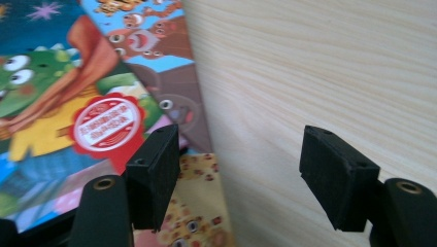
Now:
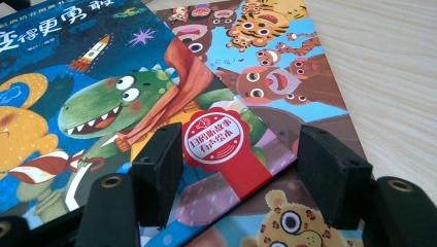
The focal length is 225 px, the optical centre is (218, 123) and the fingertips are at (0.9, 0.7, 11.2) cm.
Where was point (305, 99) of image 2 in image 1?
[159, 54]
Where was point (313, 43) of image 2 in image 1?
[175, 7]
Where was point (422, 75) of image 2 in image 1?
[271, 34]
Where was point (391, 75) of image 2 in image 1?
[249, 35]
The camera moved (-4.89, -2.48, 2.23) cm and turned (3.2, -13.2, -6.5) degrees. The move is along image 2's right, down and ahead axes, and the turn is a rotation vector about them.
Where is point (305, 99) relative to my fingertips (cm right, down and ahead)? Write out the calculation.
Match in image 1: (159, 54)
Lens distortion: small
With the camera's turn undone = (159, 54) rotated by (-3.2, 13.2, 6.5) degrees = (220, 66)
Disparity in x = 220 - 305 = -85 px
Pixels from centre = 220 - 218 = 2 px
Depth = (focal length * move right - pixels from centre * move ahead) / disparity = (225 * (-4.89) - 2 * 2.23) / (-85) = (-1100.25 - 4.46) / (-85) = -1104.71 / (-85) = 13.0 cm
Right of the camera = (x - centre x) * depth / focal length = (305 - 218) * 13.0 / 225 = 5.0 cm
Down from the camera = (y - centre y) * depth / focal length = (99 - 123) * 13.0 / 225 = -1.4 cm
Offset = (right, down, depth) - fingertips = (5.0, -1.4, 13.0) - (0.9, 0.7, 11.2) = (4.1, -2.1, 1.8) cm
Would the fingertips close on that exact spot? no
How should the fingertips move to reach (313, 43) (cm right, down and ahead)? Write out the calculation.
Match in image 1: (175, 7)
Lens distortion: small
With the camera's turn undone = (175, 7) rotated by (-3.2, 13.2, 6.5) degrees = (240, 23)
Disparity in x = 240 - 313 = -73 px
Pixels from centre = 240 - 218 = 22 px
Depth = (focal length * move right - pixels from centre * move ahead) / disparity = (225 * (-4.89) - 22 * 2.23) / (-73) = (-1100.25 - 49.06) / (-73) = -1149.31 / (-73) = 15.7 cm
Right of the camera ~ 6.8 cm
Down from the camera ~ -5.7 cm
Offset = (right, down, depth) - fingertips = (6.8, -5.7, 15.7) - (0.9, 0.7, 11.2) = (5.9, -6.4, 4.5) cm
Would the fingertips close on that exact spot? no
